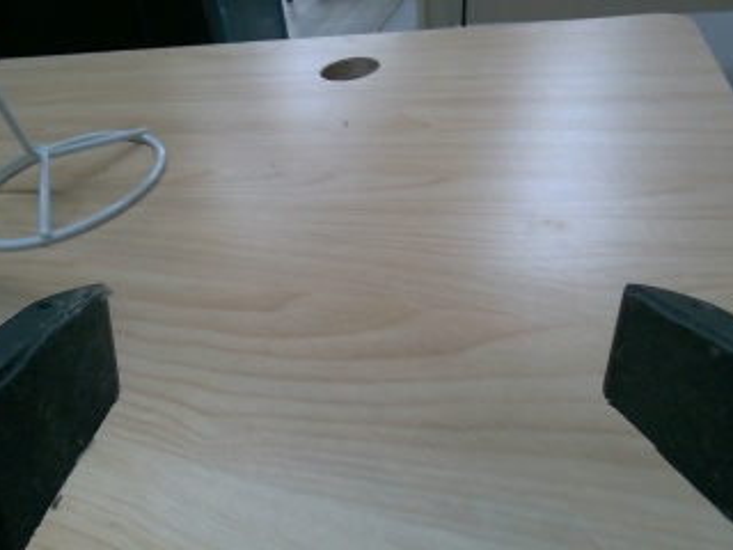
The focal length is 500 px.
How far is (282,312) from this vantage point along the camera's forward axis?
0.215 meters

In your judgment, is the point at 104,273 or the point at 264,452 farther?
the point at 104,273

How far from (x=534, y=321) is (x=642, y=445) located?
0.055 m

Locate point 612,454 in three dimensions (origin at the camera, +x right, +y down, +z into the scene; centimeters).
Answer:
(7.4, 5.5, 15.9)

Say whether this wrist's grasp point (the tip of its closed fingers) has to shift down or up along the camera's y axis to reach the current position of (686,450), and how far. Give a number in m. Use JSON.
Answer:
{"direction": "down", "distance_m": 0.020}

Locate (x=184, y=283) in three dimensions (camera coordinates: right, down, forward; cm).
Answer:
(-8.9, 0.4, 23.6)

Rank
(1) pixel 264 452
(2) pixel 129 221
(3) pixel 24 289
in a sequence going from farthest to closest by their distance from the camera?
(2) pixel 129 221 → (3) pixel 24 289 → (1) pixel 264 452

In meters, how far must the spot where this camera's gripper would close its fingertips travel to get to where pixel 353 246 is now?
0.132

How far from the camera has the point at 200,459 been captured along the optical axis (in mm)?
168

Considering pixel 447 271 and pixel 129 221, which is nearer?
pixel 447 271

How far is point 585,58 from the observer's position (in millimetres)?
371

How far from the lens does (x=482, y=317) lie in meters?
0.203

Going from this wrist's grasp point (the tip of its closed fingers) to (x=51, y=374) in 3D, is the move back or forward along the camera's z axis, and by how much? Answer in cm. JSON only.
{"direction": "back", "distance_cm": 4.5}

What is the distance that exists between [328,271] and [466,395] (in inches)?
3.40

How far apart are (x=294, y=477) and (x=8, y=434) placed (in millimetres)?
115

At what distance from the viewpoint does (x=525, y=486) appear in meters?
0.154

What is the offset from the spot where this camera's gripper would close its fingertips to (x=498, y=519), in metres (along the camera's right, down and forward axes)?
(0.040, 0.064, 0.035)

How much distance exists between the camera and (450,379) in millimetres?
183

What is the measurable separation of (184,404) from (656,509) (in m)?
0.156

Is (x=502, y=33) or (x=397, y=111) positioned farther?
(x=502, y=33)

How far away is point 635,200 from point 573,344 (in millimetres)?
97

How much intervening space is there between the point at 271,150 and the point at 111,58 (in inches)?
13.44

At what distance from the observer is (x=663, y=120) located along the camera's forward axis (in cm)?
29.7

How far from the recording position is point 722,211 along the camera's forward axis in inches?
9.24

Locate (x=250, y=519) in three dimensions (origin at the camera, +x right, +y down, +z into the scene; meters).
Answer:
(-0.036, 0.076, 0.152)

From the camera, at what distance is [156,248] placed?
25.8 centimetres

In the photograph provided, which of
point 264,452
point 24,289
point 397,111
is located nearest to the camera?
point 264,452
